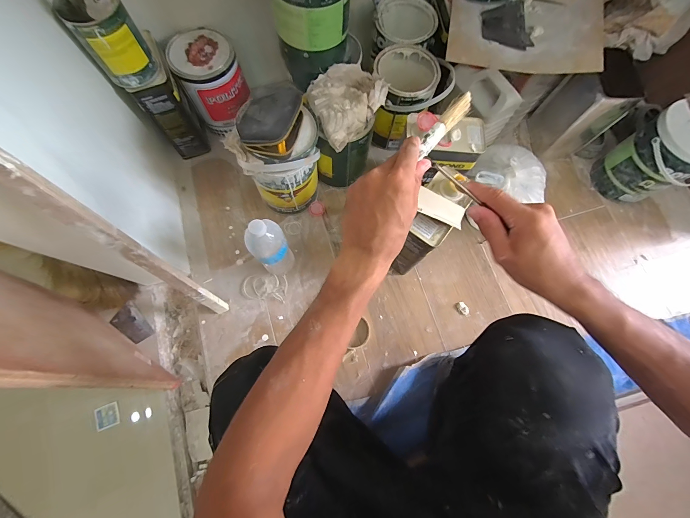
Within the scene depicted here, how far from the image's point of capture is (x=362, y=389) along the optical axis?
0.698m

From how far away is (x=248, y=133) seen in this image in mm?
540

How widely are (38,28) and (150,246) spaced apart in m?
0.378

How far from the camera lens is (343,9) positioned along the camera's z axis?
1.959 feet

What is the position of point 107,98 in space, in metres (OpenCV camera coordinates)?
(-0.491, -0.331, 0.604)

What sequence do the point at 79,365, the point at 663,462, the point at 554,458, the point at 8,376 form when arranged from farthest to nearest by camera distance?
the point at 663,462 > the point at 79,365 > the point at 8,376 > the point at 554,458

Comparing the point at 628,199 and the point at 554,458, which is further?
the point at 628,199

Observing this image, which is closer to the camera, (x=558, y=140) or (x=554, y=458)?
(x=554, y=458)

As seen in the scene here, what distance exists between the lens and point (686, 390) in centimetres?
27.4

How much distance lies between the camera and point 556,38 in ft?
2.222

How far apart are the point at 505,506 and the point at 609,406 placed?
0.467 ft

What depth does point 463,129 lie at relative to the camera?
62.7 cm

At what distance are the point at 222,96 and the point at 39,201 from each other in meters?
0.547

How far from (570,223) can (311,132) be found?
2.554ft

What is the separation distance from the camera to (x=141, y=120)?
2.363 feet

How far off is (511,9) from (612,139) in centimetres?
55.8

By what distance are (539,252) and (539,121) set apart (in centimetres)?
84.8

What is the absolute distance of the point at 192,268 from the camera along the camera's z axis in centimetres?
77.0

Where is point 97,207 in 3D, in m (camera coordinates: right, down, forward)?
(-0.409, -0.085, 0.483)

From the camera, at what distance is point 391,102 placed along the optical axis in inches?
28.08

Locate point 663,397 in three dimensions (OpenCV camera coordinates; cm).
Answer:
(32.1, 14.0, 29.5)

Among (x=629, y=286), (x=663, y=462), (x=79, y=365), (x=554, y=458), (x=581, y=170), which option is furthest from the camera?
(x=581, y=170)

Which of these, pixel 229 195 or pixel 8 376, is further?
pixel 229 195
